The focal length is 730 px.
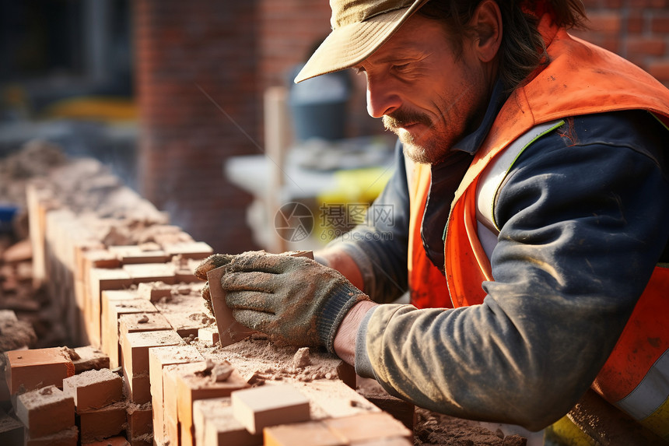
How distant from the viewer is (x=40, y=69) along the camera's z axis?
14.4 meters

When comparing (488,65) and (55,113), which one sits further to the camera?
(55,113)

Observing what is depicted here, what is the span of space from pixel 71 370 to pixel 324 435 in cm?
97

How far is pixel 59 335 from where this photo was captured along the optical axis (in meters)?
3.33

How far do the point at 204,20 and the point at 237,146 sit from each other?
147 centimetres

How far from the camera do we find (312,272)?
2033 millimetres

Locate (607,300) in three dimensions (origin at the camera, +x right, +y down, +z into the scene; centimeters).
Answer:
(60, 17, 161)

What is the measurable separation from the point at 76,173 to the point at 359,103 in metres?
2.74

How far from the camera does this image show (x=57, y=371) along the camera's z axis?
2.08 m

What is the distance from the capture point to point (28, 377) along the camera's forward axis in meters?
2.03

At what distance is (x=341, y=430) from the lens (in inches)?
61.0

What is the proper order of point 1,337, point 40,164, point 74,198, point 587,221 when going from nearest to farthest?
point 587,221
point 1,337
point 74,198
point 40,164

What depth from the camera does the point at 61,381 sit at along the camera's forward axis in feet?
6.84

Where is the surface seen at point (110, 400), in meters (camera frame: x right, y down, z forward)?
(-0.64, 0.51, 2.09)

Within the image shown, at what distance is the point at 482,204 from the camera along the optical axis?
194 cm

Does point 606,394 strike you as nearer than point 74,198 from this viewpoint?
Yes

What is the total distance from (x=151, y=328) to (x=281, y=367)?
1.51 ft

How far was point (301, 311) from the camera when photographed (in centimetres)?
200

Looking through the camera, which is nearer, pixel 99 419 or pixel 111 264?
pixel 99 419

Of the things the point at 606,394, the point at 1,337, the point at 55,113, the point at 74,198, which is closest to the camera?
the point at 606,394

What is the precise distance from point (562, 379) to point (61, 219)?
9.00ft

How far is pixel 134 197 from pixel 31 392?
2.14m

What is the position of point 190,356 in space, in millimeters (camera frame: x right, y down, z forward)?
(-380, 352, 1931)
